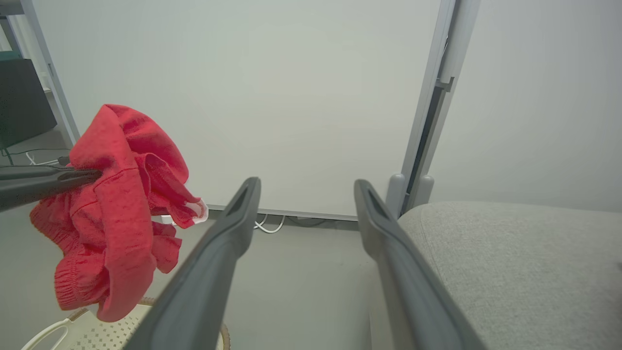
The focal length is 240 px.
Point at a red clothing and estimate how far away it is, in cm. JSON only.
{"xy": [94, 219], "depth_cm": 17.2}
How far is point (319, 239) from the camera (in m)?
0.765
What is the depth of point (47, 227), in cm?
17.8
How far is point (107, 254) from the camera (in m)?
0.156
